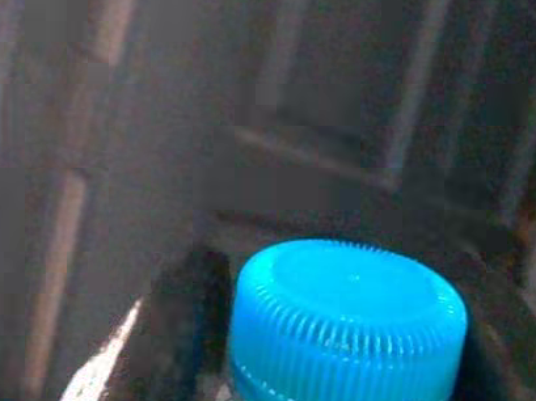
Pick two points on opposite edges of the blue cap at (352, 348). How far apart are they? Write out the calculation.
True size: about 2.9 cm
Edge pixels: (231, 330), (457, 365)
Size in pixels = sqrt((457 - 231)^2 + (365 - 330)^2) = 229 px
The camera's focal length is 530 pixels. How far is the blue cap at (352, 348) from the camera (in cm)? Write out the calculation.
Depth = focal length * true size / size in pixels = 530 * 2.9 / 229 = 6.7 cm
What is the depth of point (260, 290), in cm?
6.8
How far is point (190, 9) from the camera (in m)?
0.451
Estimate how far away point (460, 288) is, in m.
0.074
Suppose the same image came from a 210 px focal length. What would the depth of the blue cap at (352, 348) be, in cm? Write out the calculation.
Depth = focal length * true size / size in pixels = 210 * 2.9 / 229 = 2.7 cm
